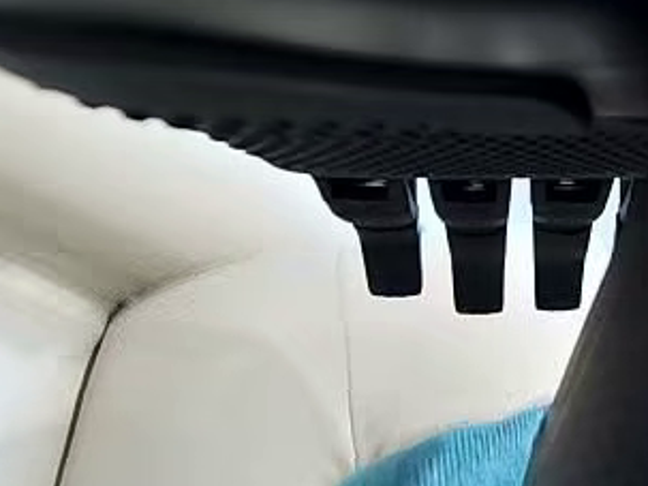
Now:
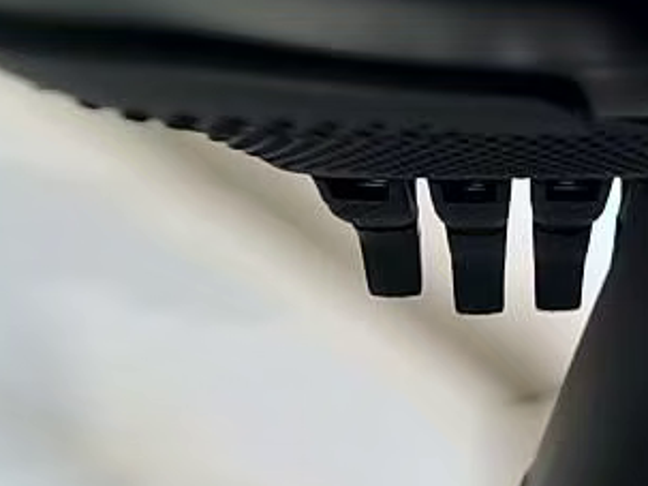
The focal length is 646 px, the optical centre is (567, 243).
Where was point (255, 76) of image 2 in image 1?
on the gripper
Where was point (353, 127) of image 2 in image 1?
on the gripper
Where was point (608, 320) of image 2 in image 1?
on the gripper
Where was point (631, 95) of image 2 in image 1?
on the gripper
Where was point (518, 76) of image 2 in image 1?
on the gripper
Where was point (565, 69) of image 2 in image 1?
on the gripper
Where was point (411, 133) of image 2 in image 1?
on the gripper
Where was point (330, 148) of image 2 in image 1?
on the gripper
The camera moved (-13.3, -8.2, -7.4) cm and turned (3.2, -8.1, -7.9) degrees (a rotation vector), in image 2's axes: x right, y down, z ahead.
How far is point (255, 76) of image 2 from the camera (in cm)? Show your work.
Match in image 1: it moves with the camera, so can't triangulate
Depth by eye ≈ 6.2 cm
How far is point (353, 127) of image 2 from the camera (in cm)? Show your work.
Match in image 1: it moves with the camera, so can't triangulate
Depth by eye ≈ 7.0 cm
